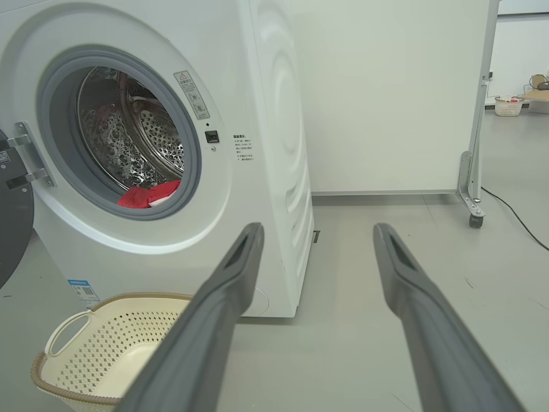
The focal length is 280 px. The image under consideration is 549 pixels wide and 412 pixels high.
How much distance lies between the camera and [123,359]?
0.653 metres

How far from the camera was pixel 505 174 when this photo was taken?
1217mm

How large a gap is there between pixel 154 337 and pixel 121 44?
0.589 m

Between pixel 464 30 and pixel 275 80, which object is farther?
pixel 464 30

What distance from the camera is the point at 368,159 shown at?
40.91 inches

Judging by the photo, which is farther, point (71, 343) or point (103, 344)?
point (103, 344)

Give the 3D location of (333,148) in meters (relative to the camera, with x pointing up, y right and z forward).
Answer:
(0.218, 0.225, 1.051)

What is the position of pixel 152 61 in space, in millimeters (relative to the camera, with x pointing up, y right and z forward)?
(227, -190, 460)

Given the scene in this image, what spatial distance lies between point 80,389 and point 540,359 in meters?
0.897

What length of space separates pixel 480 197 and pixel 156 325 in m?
1.167

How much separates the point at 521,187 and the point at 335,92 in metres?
0.919

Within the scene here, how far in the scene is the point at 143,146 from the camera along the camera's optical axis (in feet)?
2.746

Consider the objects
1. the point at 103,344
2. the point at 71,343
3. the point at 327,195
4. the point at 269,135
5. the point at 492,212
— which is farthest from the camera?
the point at 327,195

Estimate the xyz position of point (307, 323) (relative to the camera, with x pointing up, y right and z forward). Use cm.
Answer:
(-27.8, 7.9, 66.5)

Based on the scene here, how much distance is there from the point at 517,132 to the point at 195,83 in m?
2.241

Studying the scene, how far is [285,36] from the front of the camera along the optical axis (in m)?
0.613

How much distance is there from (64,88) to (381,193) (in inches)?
39.36

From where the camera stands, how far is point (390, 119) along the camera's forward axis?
37.18 inches

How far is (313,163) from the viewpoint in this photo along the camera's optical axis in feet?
3.609

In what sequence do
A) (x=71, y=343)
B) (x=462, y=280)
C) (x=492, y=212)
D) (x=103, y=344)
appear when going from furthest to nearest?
(x=492, y=212) > (x=462, y=280) > (x=103, y=344) > (x=71, y=343)

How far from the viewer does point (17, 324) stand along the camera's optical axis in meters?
0.825

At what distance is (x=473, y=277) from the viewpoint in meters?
0.707
